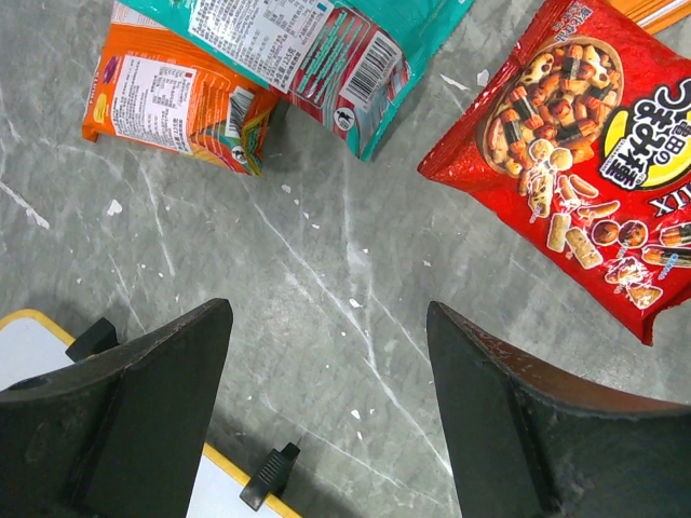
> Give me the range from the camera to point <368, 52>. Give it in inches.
8 inches
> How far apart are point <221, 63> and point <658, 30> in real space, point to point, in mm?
219 millimetres
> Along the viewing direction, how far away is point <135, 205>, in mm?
297 millimetres
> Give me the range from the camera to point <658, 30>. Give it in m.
0.20 metres
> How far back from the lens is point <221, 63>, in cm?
23 centimetres
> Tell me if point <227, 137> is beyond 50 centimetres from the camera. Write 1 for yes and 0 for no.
0
